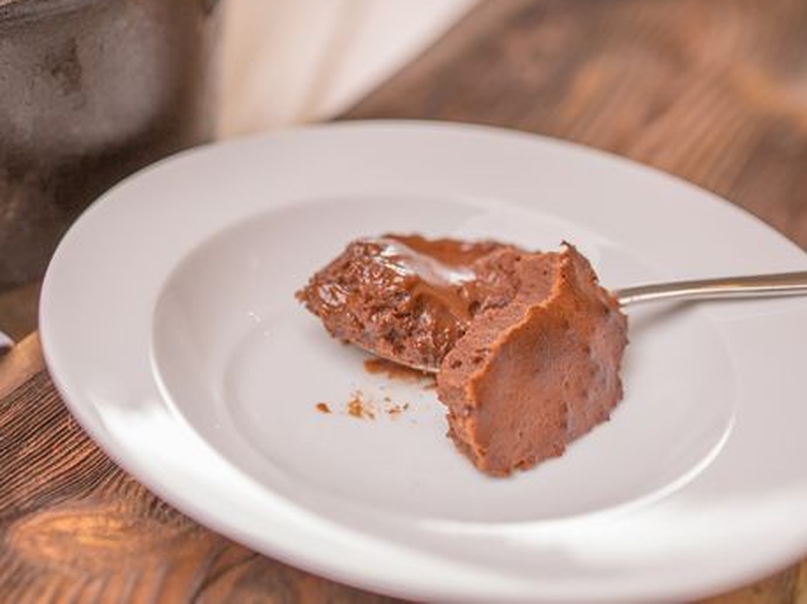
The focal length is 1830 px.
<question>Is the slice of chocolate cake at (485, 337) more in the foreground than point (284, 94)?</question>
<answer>Yes.</answer>
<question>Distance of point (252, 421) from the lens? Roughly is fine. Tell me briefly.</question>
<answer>Along the camera's viewing axis, point (252, 421) is 54 centimeters out.</answer>
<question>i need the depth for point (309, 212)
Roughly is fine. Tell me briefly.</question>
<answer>In camera coordinates, point (309, 212) has a depth of 62 centimeters.</answer>
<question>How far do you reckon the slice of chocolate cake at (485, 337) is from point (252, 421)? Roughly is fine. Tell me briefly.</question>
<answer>The slice of chocolate cake at (485, 337) and point (252, 421) are 7 centimeters apart.</answer>
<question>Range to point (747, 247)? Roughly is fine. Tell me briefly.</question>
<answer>The estimated depth of point (747, 247) from the camera is 58 centimeters.</answer>
